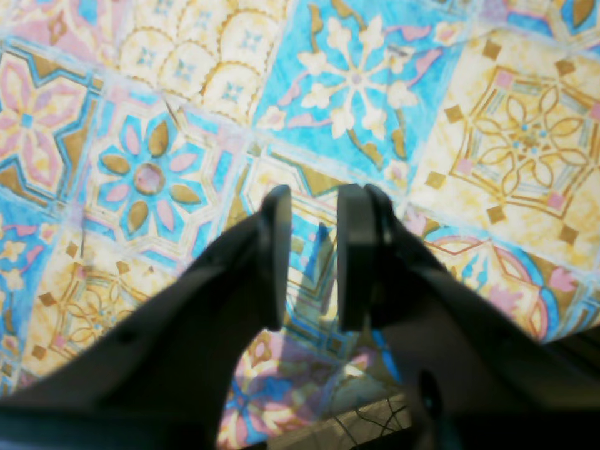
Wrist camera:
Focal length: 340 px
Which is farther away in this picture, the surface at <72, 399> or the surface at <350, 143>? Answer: surface at <350, 143>
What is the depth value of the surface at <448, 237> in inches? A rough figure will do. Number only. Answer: 6
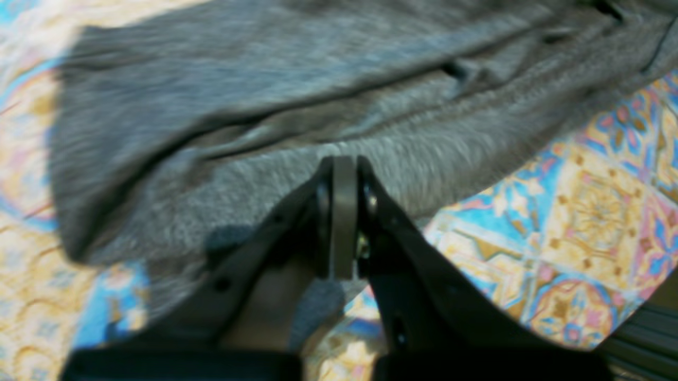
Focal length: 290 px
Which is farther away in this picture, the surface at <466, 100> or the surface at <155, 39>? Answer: surface at <466, 100>
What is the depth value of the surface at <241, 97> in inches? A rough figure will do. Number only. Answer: 6
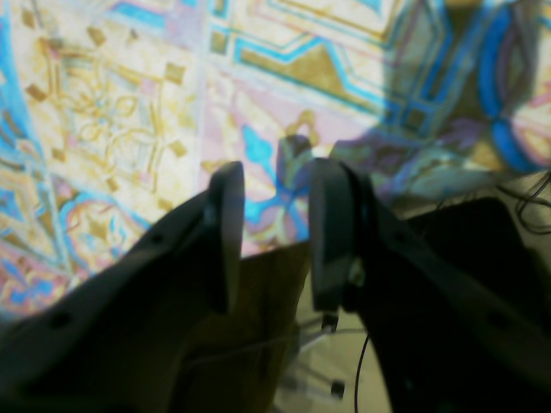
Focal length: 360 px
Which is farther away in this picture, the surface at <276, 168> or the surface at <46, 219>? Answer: surface at <46, 219>
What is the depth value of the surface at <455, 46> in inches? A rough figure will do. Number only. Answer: 4
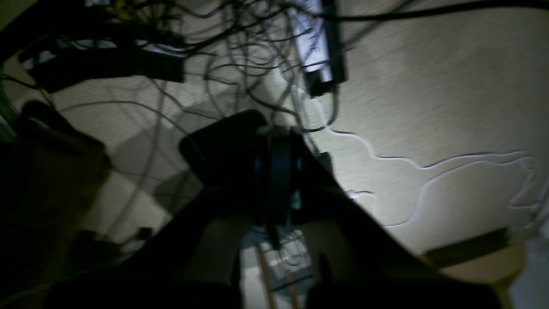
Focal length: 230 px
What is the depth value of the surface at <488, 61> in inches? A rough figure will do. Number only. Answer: 18
